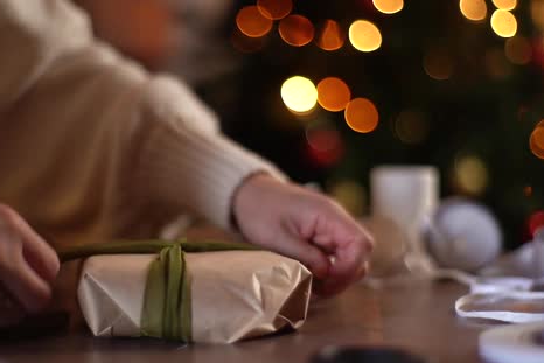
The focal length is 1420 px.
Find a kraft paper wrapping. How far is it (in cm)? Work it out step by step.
Location: (215, 293)
Opposite edges: (77, 295), (308, 293)
Size in pixels = √((308 − 77)² + (295 − 293)²) = 231 px
Real size ≈ 17.5 cm
Depth = focal length × real size / size in pixels = 1420 × 17.5 / 231 = 107.6 cm
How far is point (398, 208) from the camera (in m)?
1.517
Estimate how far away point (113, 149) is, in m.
1.452
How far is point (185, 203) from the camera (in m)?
1.410
